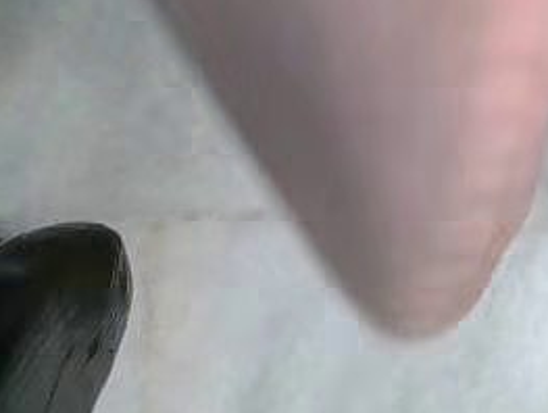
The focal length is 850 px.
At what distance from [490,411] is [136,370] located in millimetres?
302

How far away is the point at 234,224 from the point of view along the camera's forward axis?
652 millimetres

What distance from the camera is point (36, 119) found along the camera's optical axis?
2.019 ft

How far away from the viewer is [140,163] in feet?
2.075

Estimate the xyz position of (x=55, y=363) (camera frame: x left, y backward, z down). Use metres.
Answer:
(0.020, -0.080, 0.014)

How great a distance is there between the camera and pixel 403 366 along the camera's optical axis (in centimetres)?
69.5

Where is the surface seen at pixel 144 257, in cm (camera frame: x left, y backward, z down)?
(9.7, -64.2, 3.7)

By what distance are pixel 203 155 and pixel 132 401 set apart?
0.194 meters

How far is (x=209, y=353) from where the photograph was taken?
66.0 cm

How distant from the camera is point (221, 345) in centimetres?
66.2

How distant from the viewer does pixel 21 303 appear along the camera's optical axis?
0.253 feet

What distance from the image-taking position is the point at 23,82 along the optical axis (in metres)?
0.611

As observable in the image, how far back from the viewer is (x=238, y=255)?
0.656 meters

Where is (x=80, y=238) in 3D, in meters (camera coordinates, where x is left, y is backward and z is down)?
(0.022, -0.095, 0.003)
